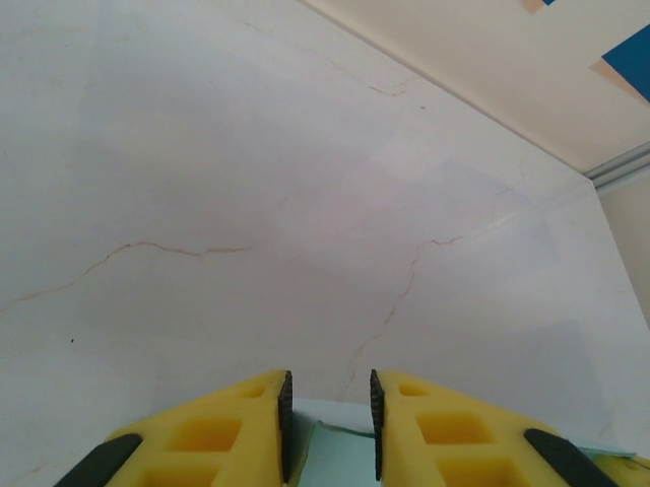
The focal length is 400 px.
pixel (613, 263) distance to camera: 61 centimetres
farther from viewpoint pixel (253, 364) vs pixel (187, 58): Pixel (187, 58)
real distance pixel (187, 58) to pixel (253, 364): 22 centimetres
pixel (245, 289) distance from lens: 24 centimetres
pixel (23, 98) z-depth: 21 centimetres
distance from camera to pixel (221, 234): 25 centimetres
